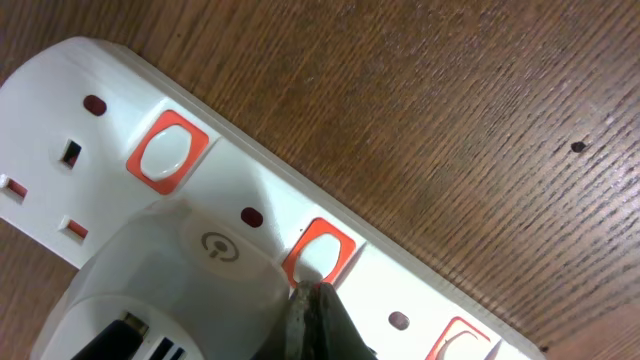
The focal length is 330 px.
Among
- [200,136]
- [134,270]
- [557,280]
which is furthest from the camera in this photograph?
[557,280]

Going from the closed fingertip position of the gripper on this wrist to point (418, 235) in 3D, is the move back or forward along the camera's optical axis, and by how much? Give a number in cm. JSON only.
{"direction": "forward", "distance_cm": 2.6}

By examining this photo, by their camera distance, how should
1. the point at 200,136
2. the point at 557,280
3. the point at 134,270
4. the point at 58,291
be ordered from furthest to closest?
the point at 58,291
the point at 557,280
the point at 200,136
the point at 134,270

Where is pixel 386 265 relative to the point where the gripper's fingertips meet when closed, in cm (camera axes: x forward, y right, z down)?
(0.5, 2.2, -0.8)

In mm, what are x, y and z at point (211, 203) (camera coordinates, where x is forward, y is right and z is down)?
(98, -32, 7)

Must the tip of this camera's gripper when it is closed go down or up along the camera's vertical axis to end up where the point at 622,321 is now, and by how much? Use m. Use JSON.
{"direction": "down", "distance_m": 0.018}

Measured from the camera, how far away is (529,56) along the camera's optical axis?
10.1 centimetres

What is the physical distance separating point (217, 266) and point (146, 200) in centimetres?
3.9

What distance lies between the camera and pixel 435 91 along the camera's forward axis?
0.107m

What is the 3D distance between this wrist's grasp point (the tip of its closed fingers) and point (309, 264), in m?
0.010

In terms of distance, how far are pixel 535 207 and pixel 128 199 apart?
0.444 feet

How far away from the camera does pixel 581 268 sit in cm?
11.6

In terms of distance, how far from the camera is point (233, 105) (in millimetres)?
116

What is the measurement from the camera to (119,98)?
0.095m

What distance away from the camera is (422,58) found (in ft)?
0.345

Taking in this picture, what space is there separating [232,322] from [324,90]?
0.077 meters

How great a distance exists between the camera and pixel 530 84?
0.103 metres

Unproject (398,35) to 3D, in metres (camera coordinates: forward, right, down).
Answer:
(0.104, 0.026, -0.046)

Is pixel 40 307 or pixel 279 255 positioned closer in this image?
pixel 279 255

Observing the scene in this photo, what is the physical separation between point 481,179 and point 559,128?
0.029 m

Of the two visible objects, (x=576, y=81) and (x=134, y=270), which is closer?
(x=134, y=270)

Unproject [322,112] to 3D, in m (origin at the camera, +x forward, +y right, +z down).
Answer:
(0.113, 0.002, -0.023)

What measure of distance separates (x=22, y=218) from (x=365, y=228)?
113 mm

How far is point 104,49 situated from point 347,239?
9.2cm

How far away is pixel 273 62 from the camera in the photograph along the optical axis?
0.111 m

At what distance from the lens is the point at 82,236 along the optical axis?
107mm

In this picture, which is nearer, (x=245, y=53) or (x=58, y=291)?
(x=245, y=53)
